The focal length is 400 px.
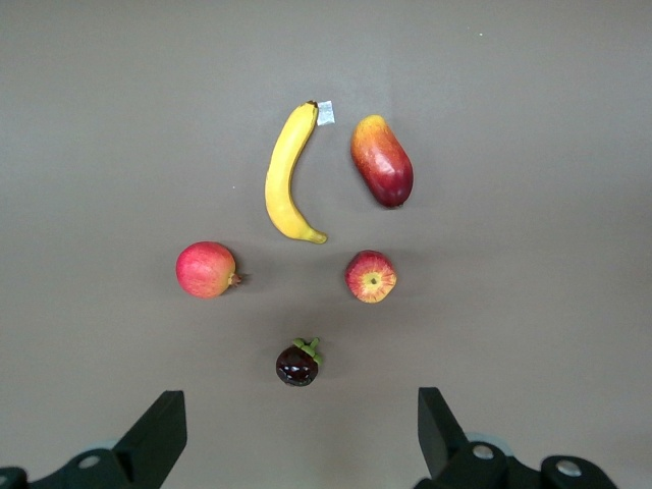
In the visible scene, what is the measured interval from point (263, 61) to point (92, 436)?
2.116ft

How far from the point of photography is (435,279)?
57.8 cm

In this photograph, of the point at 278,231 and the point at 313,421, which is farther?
the point at 313,421

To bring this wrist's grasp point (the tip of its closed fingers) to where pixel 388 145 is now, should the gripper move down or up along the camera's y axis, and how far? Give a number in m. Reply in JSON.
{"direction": "up", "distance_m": 0.192}

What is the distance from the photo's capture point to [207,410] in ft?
2.061

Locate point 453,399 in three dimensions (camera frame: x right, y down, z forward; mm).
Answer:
(196, 237, 617)

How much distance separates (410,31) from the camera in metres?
0.513

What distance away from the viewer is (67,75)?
1.742ft

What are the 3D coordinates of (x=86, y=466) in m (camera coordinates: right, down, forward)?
(-0.063, 0.056, 0.101)

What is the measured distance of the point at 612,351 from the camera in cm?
59.5

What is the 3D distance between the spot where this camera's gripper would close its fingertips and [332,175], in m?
0.421

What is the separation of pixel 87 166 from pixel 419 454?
0.671 meters

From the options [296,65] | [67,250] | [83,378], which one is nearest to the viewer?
[296,65]

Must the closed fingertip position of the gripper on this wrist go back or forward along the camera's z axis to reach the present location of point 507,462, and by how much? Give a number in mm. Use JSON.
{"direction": "back", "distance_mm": 61}

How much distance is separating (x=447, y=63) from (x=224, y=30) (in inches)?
11.73

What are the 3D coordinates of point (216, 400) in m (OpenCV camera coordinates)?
(-0.179, 0.242, 0.625)

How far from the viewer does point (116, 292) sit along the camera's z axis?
59.2 cm

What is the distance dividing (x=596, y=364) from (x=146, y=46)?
796 mm

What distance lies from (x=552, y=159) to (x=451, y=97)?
165 mm

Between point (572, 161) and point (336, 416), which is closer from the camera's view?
point (572, 161)

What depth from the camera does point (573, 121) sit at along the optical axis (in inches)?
20.90

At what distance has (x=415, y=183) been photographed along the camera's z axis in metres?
0.552

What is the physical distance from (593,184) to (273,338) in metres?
0.510

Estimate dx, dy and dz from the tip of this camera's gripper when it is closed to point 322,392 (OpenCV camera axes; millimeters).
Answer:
(0, 164, 454)

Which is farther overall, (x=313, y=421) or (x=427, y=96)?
(x=313, y=421)

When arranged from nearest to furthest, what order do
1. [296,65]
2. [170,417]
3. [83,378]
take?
[170,417], [296,65], [83,378]

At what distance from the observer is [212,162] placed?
0.551 metres
